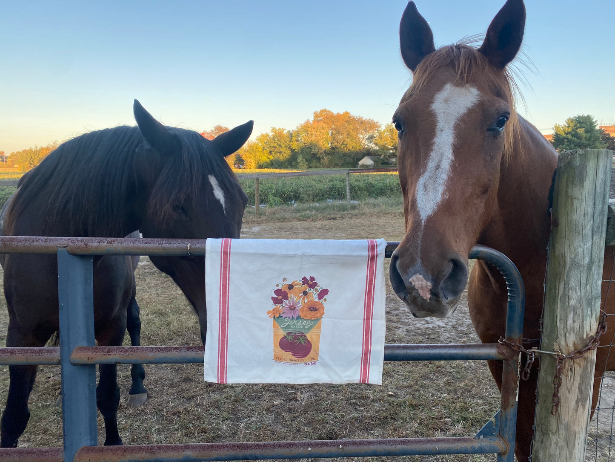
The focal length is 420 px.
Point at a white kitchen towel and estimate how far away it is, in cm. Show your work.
Position in the image: (295, 310)
Opposite edges: (208, 310), (384, 312)
Size in the image = sqrt((384 - 208)^2 + (312 - 310)^2) = 176 px
Actual size ≈ 46.5 cm
Depth = focal length * actual size / size in the image = 420 * 46.5 / 176 = 111.0 cm
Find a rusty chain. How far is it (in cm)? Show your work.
Position in the image: (558, 356)
Opposite edges: (521, 375), (606, 330)
Size in the image = sqrt((606 - 521)^2 + (375 - 330)^2) = 96 px
Actual size ≈ 25.6 cm
Depth = focal length * actual size / size in the image = 420 * 25.6 / 96 = 112.0 cm
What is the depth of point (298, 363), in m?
1.132
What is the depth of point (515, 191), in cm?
135.9
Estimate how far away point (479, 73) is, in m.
1.274
